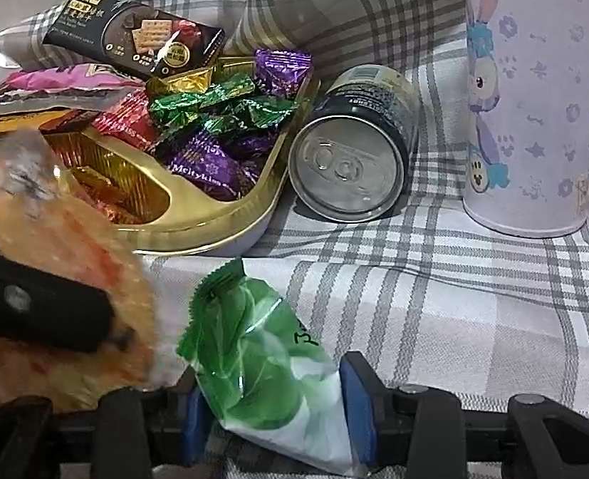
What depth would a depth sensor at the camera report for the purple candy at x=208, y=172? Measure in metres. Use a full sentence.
The image puts the purple candy at x=208, y=172 at a depth of 0.239 meters.
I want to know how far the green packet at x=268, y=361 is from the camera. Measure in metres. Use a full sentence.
The distance between the lens and the green packet at x=268, y=361 is 0.129 meters.
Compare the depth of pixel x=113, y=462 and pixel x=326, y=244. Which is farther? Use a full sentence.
Between pixel x=113, y=462 and pixel x=326, y=244, the one lying at greater depth is pixel x=326, y=244.
